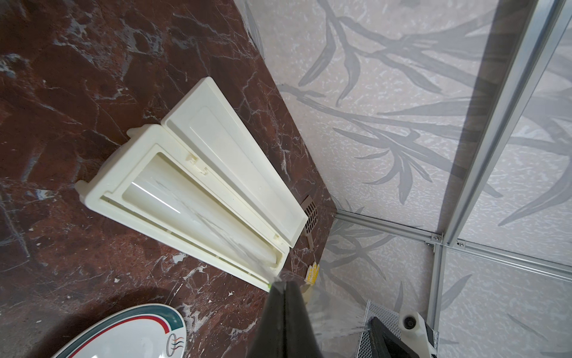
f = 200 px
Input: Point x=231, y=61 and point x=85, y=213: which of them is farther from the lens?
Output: Point x=231, y=61
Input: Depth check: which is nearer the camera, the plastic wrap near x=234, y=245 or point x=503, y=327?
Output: The plastic wrap near x=234, y=245
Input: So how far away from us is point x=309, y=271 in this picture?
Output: 695 millimeters
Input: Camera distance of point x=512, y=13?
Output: 235 millimeters
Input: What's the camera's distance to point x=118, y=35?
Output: 226 millimeters
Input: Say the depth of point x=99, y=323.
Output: 230 millimeters
